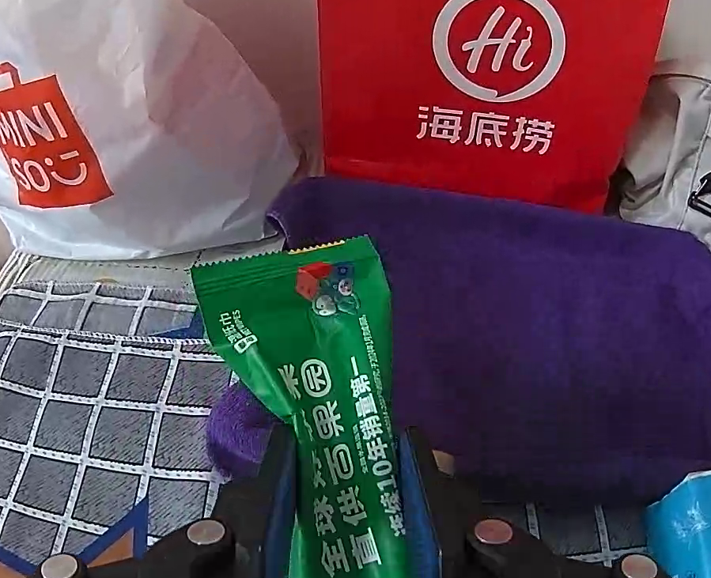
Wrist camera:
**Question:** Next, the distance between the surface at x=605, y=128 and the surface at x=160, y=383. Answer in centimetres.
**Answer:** 34 cm

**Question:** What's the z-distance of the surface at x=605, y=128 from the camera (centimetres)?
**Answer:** 30 cm

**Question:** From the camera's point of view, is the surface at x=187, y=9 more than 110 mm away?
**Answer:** yes

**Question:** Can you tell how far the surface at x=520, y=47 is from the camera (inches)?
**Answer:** 10 in

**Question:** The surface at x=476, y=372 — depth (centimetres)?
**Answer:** 28 cm

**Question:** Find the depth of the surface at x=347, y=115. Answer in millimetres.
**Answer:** 323 mm

